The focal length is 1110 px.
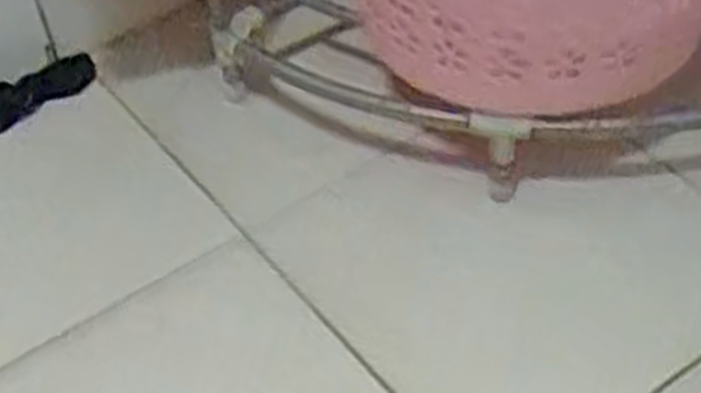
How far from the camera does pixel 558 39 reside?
73.8 centimetres

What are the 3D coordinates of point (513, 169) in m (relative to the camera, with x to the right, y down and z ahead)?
(0.125, -0.021, 0.852)

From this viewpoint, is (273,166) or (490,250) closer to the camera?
(490,250)

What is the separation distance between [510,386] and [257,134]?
0.314 m

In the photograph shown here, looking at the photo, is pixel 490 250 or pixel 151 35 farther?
pixel 151 35

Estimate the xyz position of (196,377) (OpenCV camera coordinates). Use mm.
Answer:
(-103, 121, 745)

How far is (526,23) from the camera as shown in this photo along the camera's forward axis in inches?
28.98

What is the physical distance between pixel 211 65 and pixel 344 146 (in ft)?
0.467

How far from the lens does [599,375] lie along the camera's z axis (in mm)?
880

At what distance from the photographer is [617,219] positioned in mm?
843

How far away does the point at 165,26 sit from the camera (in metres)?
0.991

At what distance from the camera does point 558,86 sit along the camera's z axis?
77.4 cm

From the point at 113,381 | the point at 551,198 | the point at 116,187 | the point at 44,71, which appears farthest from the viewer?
the point at 44,71

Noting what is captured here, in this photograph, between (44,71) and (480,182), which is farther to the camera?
(44,71)

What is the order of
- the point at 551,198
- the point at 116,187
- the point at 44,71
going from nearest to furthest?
the point at 551,198 → the point at 116,187 → the point at 44,71

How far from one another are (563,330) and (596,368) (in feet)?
0.128

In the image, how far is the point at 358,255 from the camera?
0.963 metres

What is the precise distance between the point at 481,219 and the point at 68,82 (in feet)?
1.391

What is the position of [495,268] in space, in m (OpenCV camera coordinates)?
(0.116, 0.058, 0.892)

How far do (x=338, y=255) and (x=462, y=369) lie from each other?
0.479ft

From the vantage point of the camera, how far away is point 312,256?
984 mm

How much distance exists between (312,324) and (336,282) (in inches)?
7.30

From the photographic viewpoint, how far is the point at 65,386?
2.423 ft
